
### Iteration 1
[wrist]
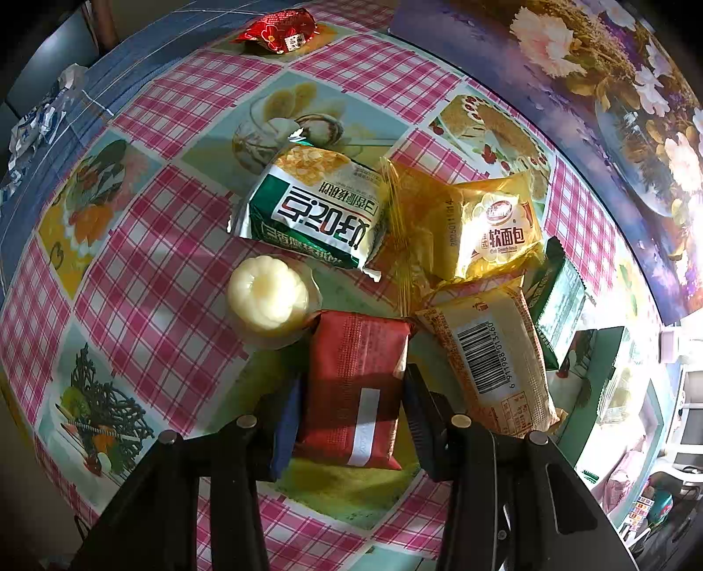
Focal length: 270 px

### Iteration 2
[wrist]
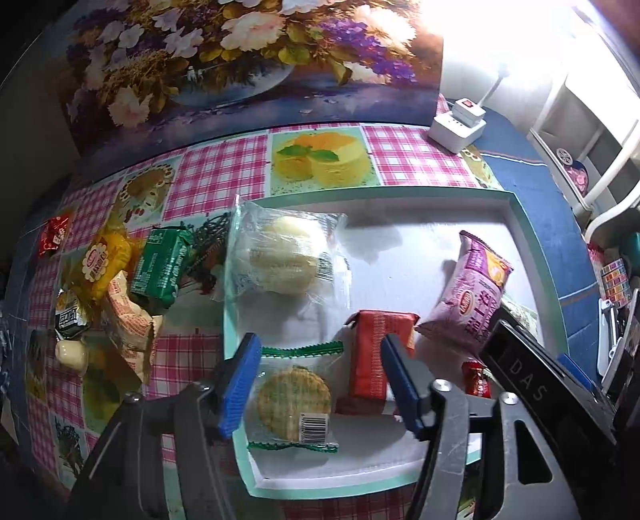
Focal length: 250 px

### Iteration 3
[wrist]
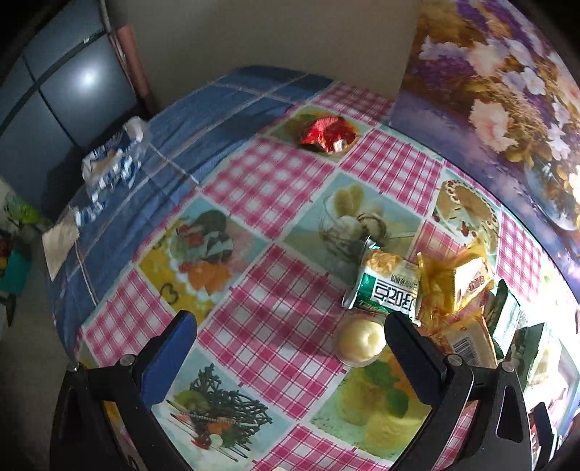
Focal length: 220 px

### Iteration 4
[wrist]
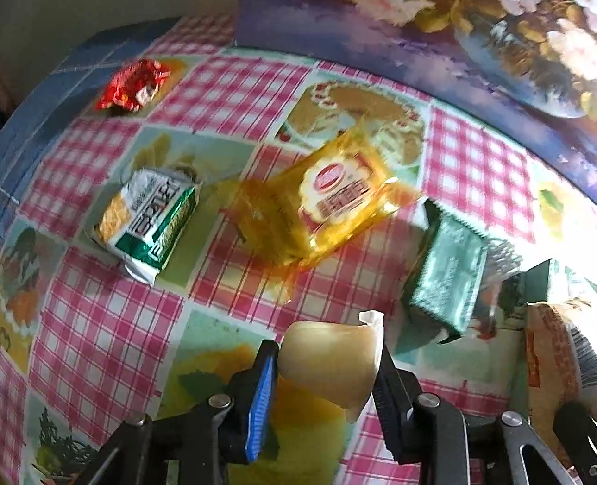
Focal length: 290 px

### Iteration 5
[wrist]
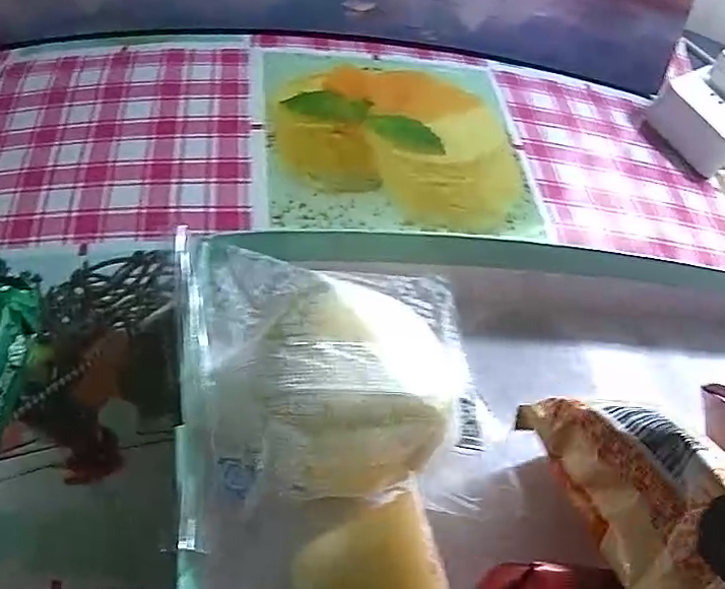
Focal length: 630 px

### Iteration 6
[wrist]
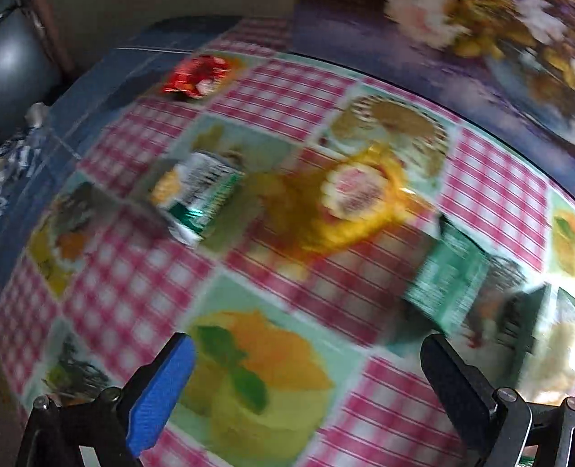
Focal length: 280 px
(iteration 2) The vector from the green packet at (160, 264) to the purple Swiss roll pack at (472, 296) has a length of 25 centimeters.
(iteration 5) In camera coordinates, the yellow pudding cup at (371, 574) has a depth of 14 centimeters.
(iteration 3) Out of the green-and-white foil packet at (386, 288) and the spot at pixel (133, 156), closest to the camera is the green-and-white foil packet at (386, 288).
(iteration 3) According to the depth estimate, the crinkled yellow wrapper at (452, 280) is 16 centimeters from the camera.
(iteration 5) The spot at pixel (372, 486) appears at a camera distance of 16 centimeters.
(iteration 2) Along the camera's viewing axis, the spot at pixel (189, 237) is 21 centimeters out.
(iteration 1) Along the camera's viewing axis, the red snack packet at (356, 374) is 11 centimeters out.
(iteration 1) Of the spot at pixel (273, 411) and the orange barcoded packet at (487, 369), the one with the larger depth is the orange barcoded packet at (487, 369).
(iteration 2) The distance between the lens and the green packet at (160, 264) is 19 centimeters.
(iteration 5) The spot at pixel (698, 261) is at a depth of 27 centimeters.
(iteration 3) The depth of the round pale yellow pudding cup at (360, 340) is 15 centimeters.
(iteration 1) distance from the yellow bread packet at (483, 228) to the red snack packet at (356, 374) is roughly 9 centimeters
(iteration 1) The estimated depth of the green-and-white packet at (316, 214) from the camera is 11 centimeters.
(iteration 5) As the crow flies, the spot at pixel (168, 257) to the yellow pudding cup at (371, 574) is 13 centimeters.
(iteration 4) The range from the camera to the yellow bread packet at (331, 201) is 15 centimeters.
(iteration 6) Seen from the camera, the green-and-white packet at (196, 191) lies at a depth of 19 centimeters.
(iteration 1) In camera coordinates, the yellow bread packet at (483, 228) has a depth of 11 centimeters.
